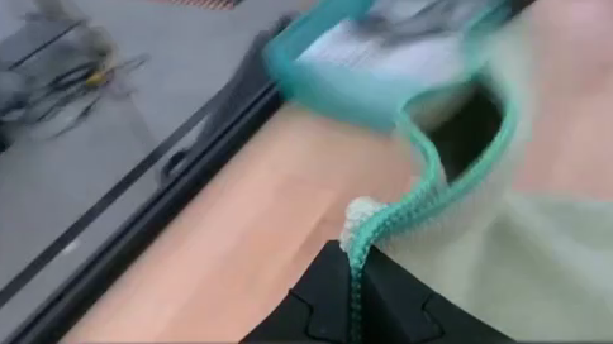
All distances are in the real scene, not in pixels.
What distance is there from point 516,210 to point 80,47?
115.80 inches

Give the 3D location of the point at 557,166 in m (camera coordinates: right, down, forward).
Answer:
(0.194, -0.004, 0.311)

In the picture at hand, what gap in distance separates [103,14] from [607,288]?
341.3 cm

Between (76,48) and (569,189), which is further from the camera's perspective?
(76,48)

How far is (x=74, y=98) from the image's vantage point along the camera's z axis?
2294 millimetres

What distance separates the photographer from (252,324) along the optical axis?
0.880ft

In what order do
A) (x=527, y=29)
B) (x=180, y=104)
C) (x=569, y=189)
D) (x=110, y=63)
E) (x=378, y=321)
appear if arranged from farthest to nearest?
(x=110, y=63), (x=180, y=104), (x=527, y=29), (x=569, y=189), (x=378, y=321)

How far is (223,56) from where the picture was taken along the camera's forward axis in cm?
229.7

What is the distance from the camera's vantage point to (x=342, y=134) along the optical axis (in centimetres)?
38.1

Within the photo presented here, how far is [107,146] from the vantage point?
1936 millimetres

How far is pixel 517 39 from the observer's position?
0.43 metres

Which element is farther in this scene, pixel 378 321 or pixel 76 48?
pixel 76 48

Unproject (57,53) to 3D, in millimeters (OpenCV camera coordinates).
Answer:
(-1558, -740, 2602)

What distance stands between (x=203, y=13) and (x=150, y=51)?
18.52 inches

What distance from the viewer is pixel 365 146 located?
0.37 m

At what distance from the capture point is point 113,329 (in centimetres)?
28.4

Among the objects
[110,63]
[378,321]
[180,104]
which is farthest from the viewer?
[110,63]

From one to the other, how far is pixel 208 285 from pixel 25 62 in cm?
288.2

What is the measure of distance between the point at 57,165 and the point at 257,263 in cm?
195.9

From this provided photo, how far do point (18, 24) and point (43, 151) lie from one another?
134.9cm

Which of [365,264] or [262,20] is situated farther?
[262,20]

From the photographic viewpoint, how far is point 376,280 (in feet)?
0.26

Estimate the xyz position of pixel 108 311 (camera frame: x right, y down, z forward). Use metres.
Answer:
(-0.145, 0.102, 0.295)
